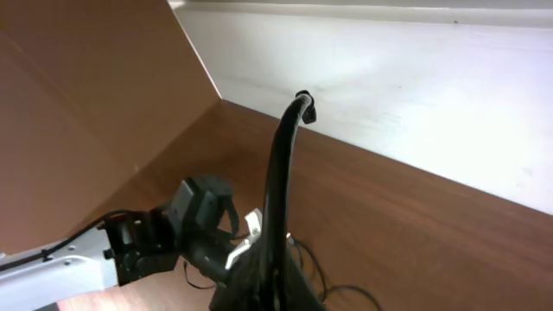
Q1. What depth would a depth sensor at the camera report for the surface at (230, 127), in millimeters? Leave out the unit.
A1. 1002

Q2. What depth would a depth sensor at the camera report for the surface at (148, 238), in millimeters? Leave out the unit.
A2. 353

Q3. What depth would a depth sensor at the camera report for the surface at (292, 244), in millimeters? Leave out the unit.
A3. 646

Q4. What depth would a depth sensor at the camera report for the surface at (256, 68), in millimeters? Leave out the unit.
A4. 835

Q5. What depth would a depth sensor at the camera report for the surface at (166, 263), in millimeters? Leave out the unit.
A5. 360

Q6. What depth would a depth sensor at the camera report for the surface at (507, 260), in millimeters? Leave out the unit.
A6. 509

